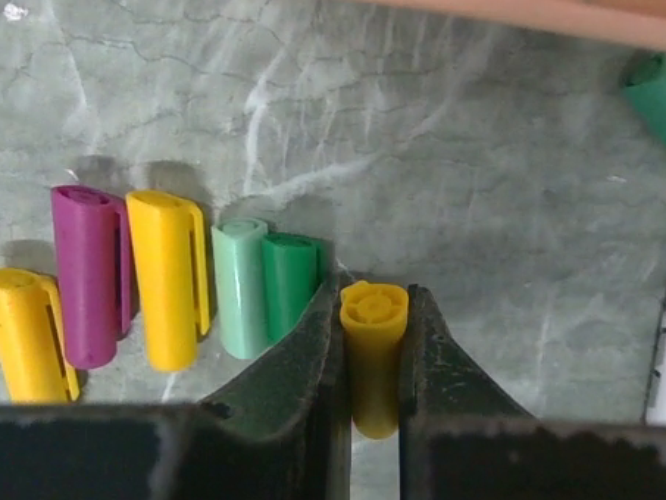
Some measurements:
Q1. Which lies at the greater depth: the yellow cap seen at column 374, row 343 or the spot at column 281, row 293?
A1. The spot at column 281, row 293

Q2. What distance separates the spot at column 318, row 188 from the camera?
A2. 14.5 centimetres

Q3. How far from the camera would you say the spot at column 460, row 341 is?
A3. 16.0 centimetres

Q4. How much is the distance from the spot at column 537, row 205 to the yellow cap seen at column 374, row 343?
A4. 5.9 centimetres

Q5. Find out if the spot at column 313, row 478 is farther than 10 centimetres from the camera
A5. No

